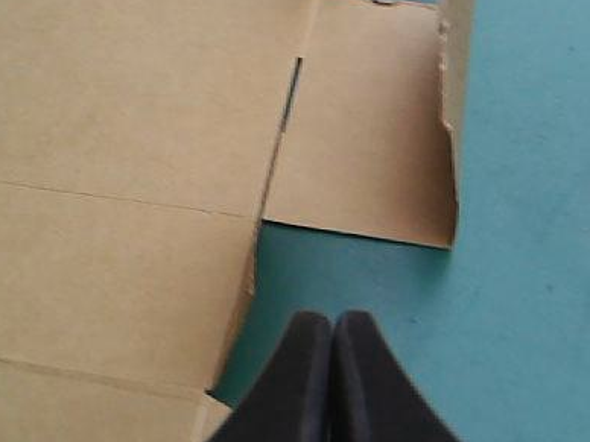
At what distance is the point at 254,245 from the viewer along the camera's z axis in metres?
0.404

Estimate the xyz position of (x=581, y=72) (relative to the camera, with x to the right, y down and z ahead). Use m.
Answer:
(0.177, -0.092, 0.455)

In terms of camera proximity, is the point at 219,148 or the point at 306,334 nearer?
the point at 306,334

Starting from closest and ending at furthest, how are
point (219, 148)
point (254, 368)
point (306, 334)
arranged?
point (306, 334) → point (254, 368) → point (219, 148)

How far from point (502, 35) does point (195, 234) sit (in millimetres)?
235

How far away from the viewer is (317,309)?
385 mm

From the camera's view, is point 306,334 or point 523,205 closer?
point 306,334

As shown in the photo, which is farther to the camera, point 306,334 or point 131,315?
point 131,315

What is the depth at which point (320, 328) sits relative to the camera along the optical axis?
11.1cm

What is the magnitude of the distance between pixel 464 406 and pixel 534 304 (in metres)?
0.065

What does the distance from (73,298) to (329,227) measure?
137 millimetres

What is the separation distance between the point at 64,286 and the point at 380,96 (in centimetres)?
21.0

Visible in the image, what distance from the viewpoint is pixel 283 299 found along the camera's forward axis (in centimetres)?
38.8

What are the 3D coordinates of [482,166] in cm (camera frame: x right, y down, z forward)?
(10.7, -3.1, 42.3)

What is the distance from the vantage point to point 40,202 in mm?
426

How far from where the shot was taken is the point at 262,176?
0.427 metres

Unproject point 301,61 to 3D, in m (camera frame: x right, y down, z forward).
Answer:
(0.004, -0.102, 0.472)

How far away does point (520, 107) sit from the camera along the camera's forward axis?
443 mm

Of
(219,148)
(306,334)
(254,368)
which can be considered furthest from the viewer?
(219,148)

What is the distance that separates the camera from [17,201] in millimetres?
427

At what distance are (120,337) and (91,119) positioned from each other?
0.144m

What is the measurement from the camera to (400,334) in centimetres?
37.5

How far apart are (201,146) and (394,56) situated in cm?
13.5
